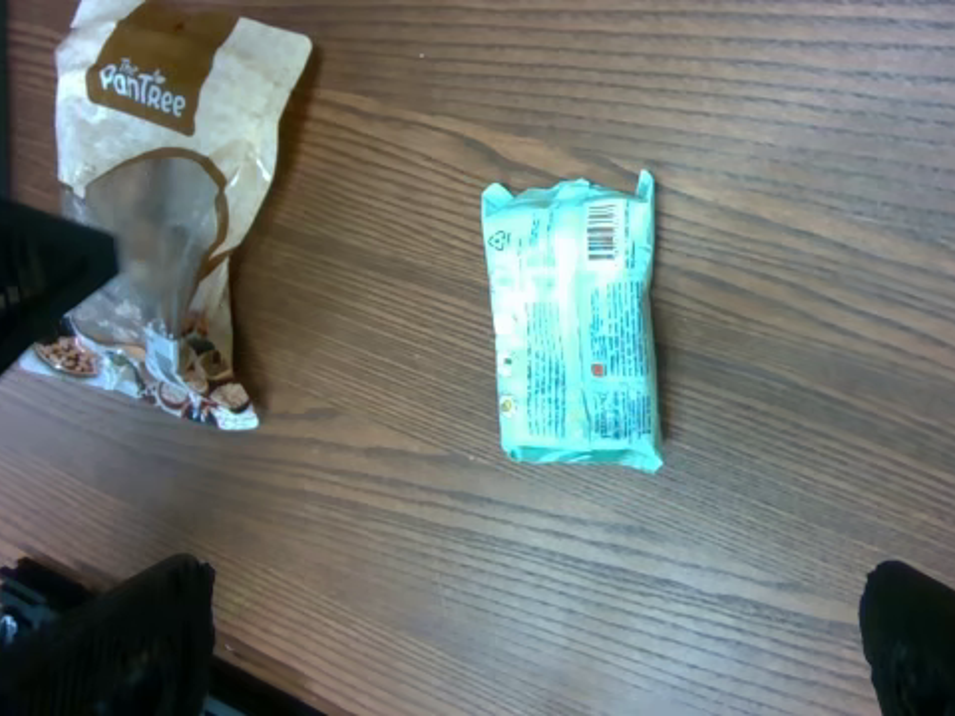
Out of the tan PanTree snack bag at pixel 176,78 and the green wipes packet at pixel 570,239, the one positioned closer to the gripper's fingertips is the green wipes packet.
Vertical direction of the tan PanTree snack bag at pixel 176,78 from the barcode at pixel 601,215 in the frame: up
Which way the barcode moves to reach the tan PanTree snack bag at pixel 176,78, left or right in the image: left.
